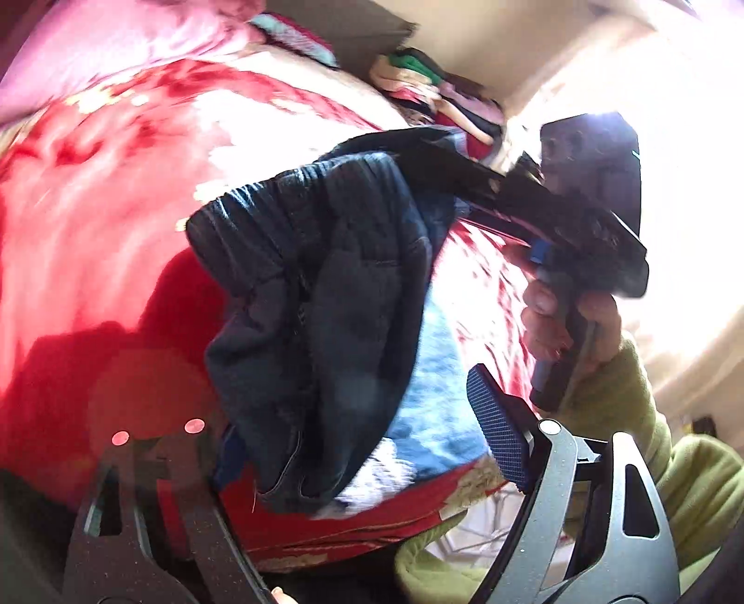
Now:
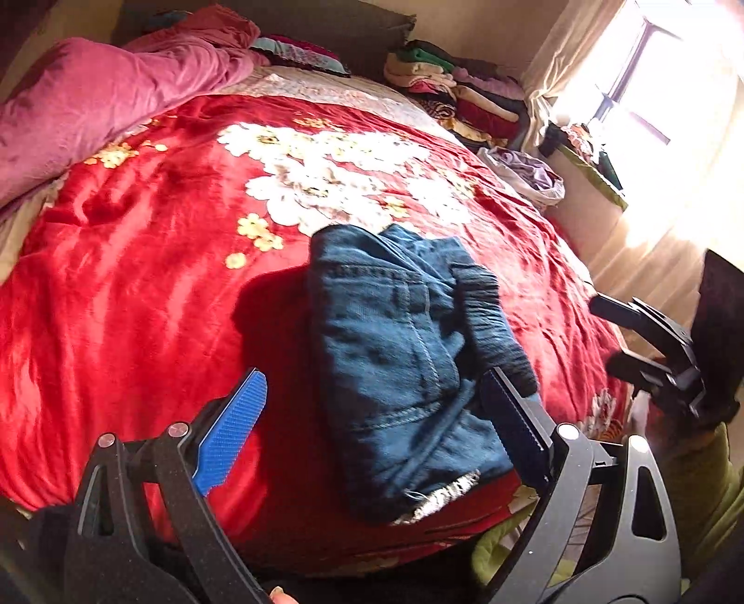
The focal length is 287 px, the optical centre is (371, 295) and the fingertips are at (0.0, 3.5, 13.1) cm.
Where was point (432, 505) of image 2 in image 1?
[366, 501]
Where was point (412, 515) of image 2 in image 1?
[344, 510]
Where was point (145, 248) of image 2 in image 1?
[103, 198]
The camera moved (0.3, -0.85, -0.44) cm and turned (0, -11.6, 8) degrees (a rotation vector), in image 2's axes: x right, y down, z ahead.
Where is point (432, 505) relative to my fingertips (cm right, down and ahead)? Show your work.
Same point in image 1: (366, 501)
Lens distortion: too large to triangulate
Estimated depth ≈ 11.8 cm
Right of the camera ≈ 3.2 cm
Down from the camera ≈ 11.0 cm
Offset = (right, down, depth) − fingertips = (3.2, 11.0, 11.8) − (0.0, 3.5, 13.1) = (3.2, 7.5, -1.3) cm
Between the fingers? no
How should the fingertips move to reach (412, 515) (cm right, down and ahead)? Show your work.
Same point in image 1: (344, 510)
Lens distortion: too large to triangulate
Estimated depth ≈ 11.5 cm
Right of the camera ≈ 2.1 cm
Down from the camera ≈ 11.4 cm
Offset = (right, down, depth) − fingertips = (2.1, 11.4, 11.5) − (0.0, 3.5, 13.1) = (2.1, 7.9, -1.6) cm
Between the fingers? no
